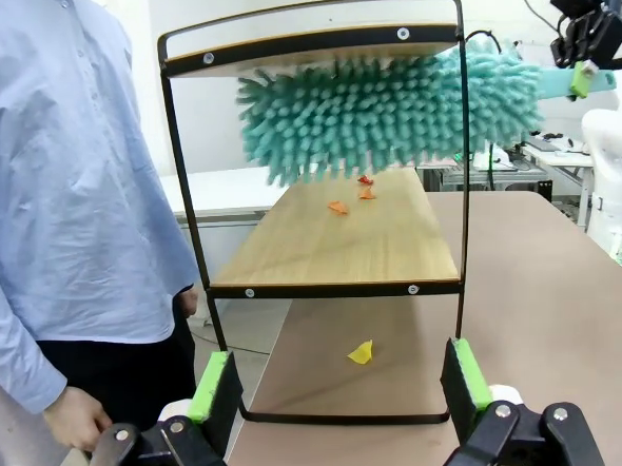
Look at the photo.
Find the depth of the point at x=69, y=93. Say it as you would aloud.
Forty centimetres
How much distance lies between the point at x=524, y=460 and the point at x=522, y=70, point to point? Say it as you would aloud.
Thirty-three centimetres
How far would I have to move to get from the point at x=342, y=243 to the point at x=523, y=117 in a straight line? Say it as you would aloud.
Twenty-one centimetres
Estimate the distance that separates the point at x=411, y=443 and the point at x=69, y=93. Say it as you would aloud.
Fifty-five centimetres
